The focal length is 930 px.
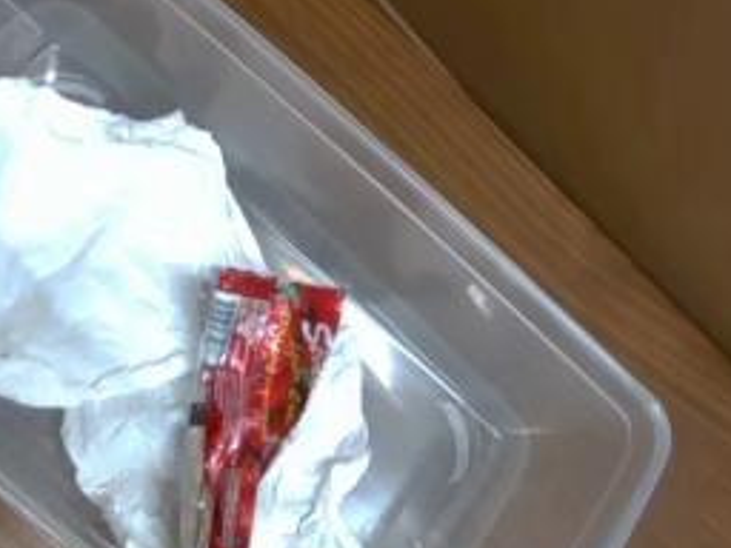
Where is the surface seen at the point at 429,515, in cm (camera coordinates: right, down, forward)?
(2.9, 11.6, 45.3)

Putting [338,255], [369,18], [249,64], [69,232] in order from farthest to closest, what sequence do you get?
[369,18] > [338,255] > [69,232] > [249,64]

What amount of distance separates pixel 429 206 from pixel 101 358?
0.147 meters

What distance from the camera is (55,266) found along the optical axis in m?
0.383

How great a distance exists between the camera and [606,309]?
523mm

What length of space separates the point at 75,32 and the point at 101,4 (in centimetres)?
3.1

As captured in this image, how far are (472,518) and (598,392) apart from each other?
10.5cm

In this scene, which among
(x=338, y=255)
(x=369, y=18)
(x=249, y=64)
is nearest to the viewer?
(x=249, y=64)

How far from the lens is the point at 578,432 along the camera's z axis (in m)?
0.419

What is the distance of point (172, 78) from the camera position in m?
0.412

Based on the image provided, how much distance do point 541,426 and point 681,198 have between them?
0.441ft

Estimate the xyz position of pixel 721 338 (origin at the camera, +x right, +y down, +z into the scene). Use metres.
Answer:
(0.186, 0.036, 0.542)

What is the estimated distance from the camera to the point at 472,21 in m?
0.489

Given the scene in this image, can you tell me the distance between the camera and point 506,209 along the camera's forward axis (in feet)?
1.680

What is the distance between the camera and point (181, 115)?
0.407 metres

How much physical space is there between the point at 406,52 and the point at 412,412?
189mm

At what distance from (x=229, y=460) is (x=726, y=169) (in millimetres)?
261

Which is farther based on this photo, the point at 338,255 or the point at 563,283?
the point at 563,283

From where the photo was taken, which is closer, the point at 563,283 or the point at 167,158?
the point at 167,158

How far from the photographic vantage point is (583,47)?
461mm

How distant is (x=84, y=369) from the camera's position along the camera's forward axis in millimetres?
375

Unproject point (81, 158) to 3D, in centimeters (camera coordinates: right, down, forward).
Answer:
(-12.3, -5.0, 39.0)
